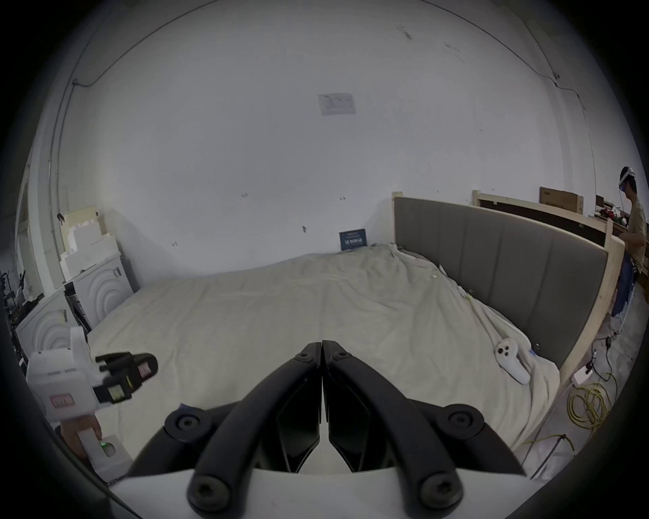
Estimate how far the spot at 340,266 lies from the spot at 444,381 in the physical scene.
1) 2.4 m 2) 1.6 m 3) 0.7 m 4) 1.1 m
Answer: 3)
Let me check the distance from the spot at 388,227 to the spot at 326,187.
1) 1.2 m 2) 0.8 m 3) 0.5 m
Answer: 3)
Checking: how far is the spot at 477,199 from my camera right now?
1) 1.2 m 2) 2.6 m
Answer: 1)
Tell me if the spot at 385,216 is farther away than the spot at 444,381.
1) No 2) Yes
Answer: 2)
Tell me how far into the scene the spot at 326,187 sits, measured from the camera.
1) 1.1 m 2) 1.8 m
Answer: 1)
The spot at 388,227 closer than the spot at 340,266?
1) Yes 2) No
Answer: 2)
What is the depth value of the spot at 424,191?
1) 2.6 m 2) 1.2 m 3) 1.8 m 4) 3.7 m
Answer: 2)
